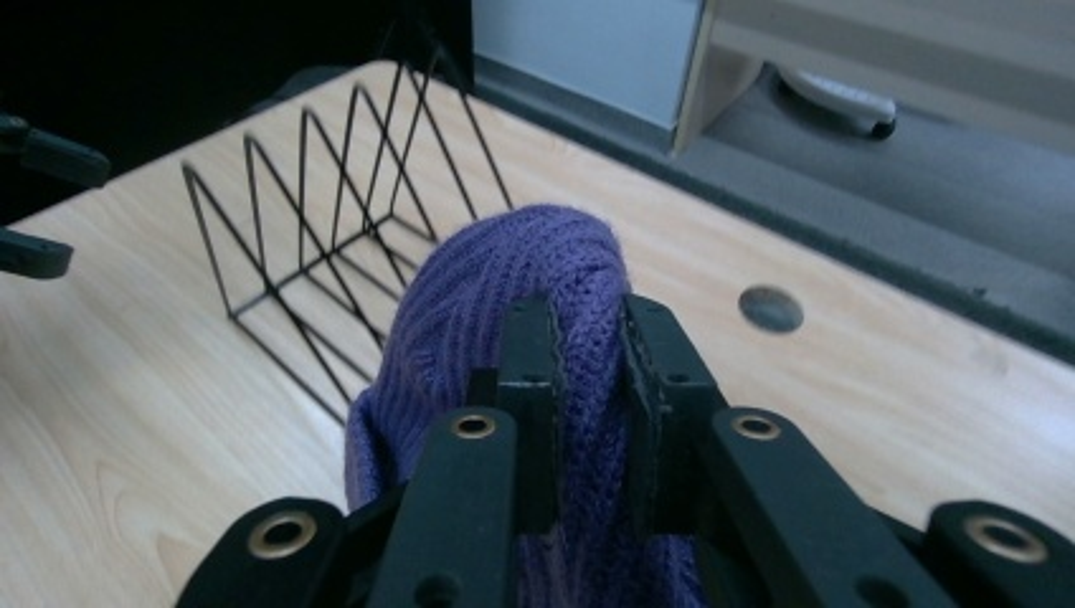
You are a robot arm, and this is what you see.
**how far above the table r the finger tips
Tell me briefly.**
The drop is 23.1 cm.

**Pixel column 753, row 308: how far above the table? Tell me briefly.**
Its height is 0.0 cm.

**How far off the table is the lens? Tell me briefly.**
It's 31.9 cm up.

